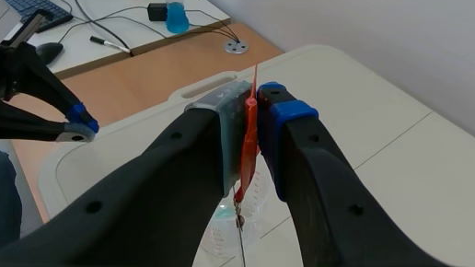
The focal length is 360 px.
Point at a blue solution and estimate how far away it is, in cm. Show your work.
Pixel: (178, 23)
Edges: (177, 2), (177, 33)
Size in pixels = 33 − 2 = 31 px
Physical size ≈ 9.7 cm
Depth = focal length × physical size ÷ size in pixels = 360 × 9.7 ÷ 31 = 112.6 cm
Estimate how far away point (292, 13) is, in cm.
101.8
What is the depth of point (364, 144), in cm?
54.5
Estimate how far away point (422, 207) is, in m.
0.47
